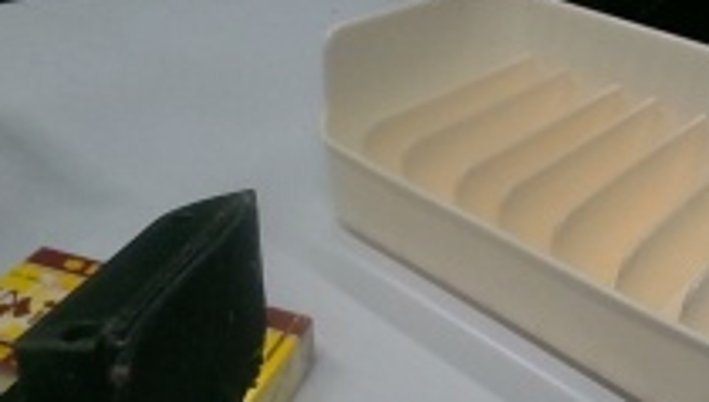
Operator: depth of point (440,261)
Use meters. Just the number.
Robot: 0.312
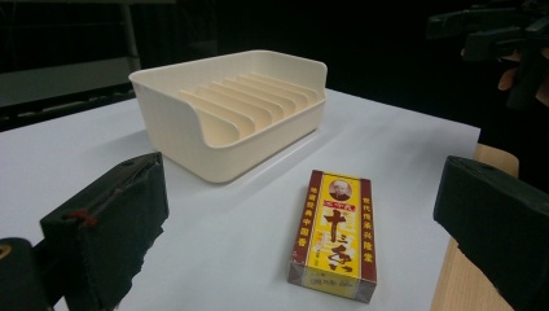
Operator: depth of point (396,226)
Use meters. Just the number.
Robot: 0.261
